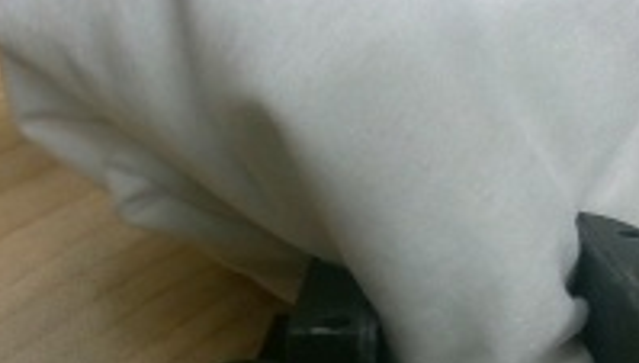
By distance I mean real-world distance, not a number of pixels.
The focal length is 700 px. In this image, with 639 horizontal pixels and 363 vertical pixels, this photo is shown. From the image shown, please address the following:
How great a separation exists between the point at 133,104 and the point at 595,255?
0.057m

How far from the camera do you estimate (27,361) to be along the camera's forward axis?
114mm

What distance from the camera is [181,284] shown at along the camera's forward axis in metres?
0.125

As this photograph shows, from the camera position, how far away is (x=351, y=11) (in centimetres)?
7.9

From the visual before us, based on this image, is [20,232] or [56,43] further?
[20,232]

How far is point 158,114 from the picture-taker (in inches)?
3.36

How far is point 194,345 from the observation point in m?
0.119

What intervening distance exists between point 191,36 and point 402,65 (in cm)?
2.4

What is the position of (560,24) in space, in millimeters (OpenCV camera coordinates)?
(30, -20, 86)

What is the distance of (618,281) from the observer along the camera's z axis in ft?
0.243

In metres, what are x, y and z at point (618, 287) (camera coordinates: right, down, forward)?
(0.033, 0.012, 0.073)

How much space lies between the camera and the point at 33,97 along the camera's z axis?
96 mm

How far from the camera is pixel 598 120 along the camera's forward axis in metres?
0.089

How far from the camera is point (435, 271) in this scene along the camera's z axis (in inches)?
2.99

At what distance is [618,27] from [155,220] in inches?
2.62

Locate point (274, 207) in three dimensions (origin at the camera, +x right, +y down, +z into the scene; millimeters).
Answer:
(-5, 3, 87)

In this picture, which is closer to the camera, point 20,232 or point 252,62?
point 252,62

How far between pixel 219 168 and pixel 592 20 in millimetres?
50

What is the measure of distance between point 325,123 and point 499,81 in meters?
0.022

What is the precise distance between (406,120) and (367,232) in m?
0.013

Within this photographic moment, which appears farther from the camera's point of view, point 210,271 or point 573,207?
point 210,271
